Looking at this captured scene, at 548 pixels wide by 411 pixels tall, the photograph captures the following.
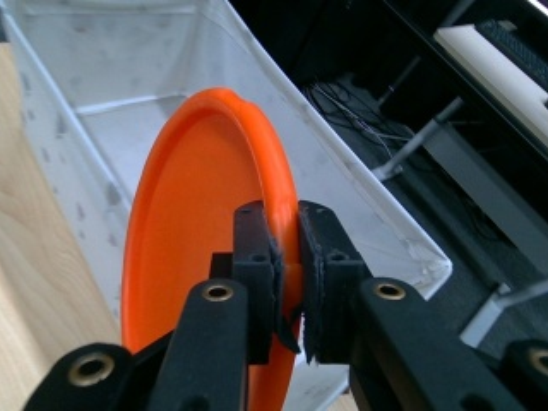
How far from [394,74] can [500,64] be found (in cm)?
103.9

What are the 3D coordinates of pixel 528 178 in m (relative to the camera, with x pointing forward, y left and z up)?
(1.556, -1.022, 0.107)

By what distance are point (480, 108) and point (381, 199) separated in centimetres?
72.7

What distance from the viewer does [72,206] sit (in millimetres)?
383

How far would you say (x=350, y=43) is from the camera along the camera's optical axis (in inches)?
83.03

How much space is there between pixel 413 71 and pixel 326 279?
2258 mm

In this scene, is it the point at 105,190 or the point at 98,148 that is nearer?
the point at 105,190

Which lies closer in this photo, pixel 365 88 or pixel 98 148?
pixel 98 148

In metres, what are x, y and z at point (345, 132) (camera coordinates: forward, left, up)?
(2.138, -0.399, 0.413)

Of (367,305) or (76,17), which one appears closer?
(367,305)

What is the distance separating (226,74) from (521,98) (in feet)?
3.08

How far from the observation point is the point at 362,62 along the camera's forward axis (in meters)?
2.31

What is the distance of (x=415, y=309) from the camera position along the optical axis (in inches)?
2.65

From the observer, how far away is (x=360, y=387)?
7.3 centimetres

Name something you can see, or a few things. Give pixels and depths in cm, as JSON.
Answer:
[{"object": "orange plate", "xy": [197, 223], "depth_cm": 20.4}]

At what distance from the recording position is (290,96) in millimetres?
484

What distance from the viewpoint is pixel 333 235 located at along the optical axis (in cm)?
8.9

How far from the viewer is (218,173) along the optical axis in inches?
7.48
